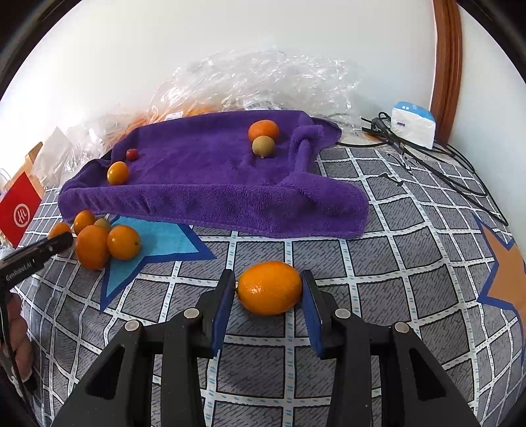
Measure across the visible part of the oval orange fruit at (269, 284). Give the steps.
Physical size: about 3.1 cm
Edge pixels: (269, 260), (269, 315)
Size in pixels = 315 - 260 = 55 px
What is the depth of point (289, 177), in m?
0.147
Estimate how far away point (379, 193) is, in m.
0.178
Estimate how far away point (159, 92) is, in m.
0.335
